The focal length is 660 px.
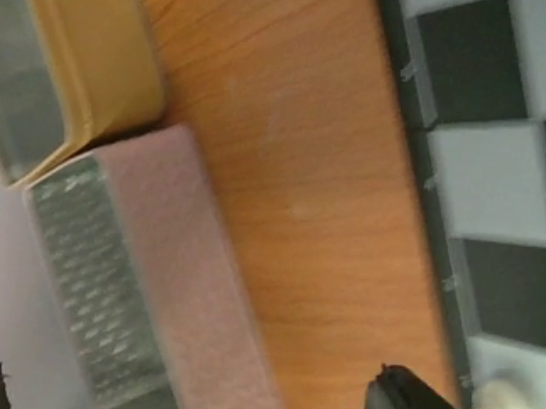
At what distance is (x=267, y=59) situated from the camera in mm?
270

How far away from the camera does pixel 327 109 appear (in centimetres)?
25.2

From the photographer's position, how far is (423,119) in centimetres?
19.6

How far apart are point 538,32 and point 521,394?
0.335ft

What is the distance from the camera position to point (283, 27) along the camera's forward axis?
0.844 ft

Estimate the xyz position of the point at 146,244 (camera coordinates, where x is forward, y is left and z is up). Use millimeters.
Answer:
(318, 62, -19)

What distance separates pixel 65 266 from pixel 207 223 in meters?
0.17

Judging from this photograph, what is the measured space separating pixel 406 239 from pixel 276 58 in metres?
0.09

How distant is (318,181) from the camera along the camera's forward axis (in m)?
0.27

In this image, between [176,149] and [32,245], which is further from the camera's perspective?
[32,245]

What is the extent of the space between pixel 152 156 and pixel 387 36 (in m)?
0.16

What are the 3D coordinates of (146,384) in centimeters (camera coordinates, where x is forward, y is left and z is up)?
(47.8, 9.2, -13.0)

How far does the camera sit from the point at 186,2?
12.01 inches

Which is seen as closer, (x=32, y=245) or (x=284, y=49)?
(x=284, y=49)

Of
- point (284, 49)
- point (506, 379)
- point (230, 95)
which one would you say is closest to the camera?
point (506, 379)

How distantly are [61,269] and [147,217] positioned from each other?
0.17m

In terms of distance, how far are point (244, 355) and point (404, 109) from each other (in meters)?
0.18

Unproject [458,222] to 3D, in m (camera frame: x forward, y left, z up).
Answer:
(0.199, -0.053, -0.005)

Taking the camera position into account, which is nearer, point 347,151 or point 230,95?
point 347,151

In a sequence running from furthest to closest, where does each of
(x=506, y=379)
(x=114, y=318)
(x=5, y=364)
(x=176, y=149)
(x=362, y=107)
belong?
(x=5, y=364) → (x=114, y=318) → (x=176, y=149) → (x=362, y=107) → (x=506, y=379)

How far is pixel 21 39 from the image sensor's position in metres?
0.48

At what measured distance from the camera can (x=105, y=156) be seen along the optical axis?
0.31 m

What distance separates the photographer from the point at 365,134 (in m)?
0.24
